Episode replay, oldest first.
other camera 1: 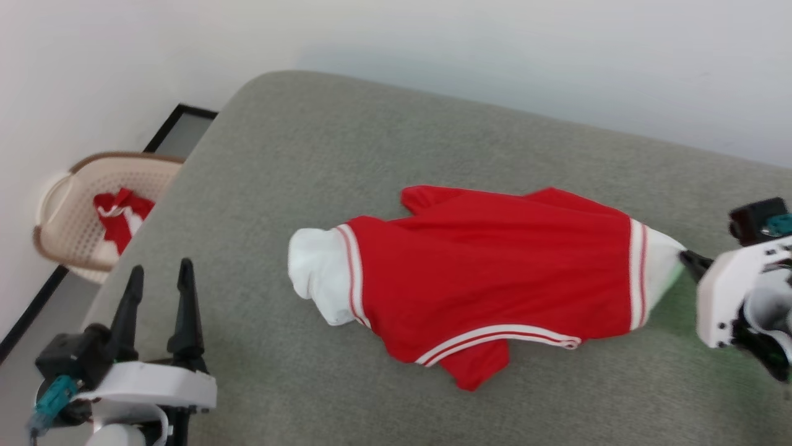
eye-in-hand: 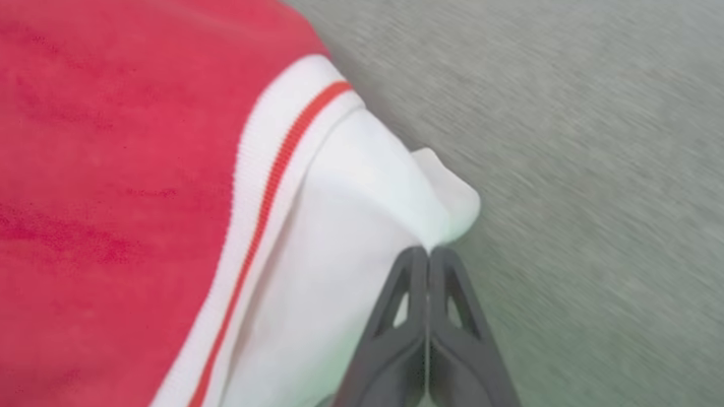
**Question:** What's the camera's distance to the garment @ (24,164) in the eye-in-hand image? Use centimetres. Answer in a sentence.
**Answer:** The garment @ (24,164) in the eye-in-hand image has a depth from the camera of 15.0 centimeters.

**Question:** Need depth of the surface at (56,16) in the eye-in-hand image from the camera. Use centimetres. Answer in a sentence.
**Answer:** From where the picture was taken, the surface at (56,16) in the eye-in-hand image is about 15.4 centimeters away.

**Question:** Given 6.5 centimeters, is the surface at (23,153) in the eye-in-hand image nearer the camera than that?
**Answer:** No

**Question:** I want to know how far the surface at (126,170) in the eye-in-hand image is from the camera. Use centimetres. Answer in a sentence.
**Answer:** Judging by eye, the surface at (126,170) in the eye-in-hand image is 14.6 centimeters from the camera.

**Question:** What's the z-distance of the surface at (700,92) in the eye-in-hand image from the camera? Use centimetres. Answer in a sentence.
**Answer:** Along the camera's viewing axis, the surface at (700,92) in the eye-in-hand image is 18.4 centimeters out.

